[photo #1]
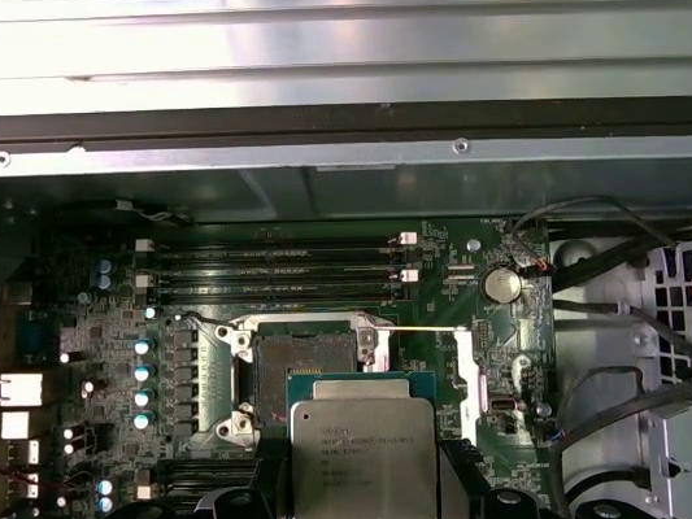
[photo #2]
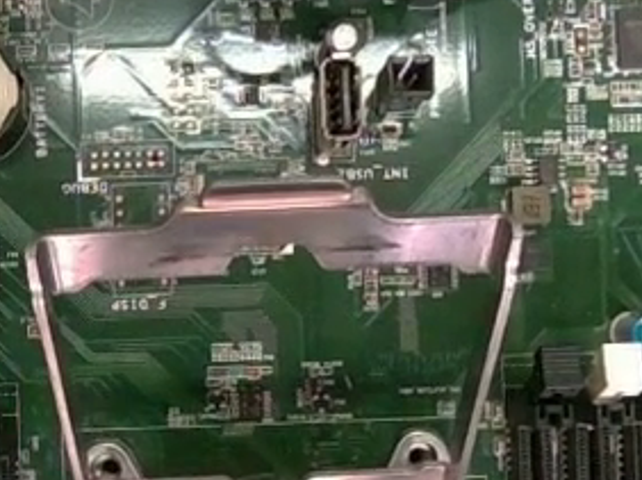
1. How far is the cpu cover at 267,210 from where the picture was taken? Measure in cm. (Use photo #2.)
~15.8 centimeters
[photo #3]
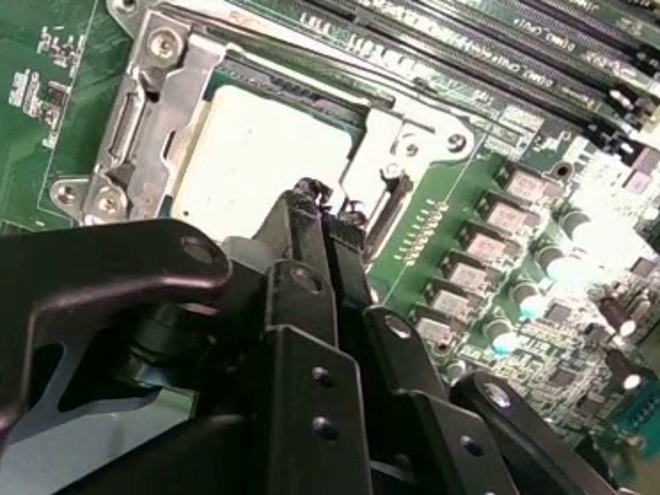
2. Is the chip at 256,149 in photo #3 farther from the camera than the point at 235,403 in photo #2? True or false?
true
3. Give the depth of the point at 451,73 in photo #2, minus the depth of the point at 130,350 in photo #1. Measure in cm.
-12.1 centimeters
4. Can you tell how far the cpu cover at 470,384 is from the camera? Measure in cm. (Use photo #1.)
~29.1 centimeters
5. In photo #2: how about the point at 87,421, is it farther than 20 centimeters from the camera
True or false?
false
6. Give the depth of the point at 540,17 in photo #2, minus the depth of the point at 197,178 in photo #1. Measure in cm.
-3.4 centimeters
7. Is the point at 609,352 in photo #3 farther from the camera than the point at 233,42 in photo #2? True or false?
true
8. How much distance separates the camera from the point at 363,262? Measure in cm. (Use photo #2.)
~16.4 centimeters
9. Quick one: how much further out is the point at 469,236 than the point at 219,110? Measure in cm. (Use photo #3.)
~2.8 centimeters
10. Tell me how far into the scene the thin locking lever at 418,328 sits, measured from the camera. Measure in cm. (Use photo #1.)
~29.3 centimeters
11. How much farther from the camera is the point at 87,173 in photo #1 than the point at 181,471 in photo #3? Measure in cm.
7.6 centimeters
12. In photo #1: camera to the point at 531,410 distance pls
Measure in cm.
~29.1 centimeters
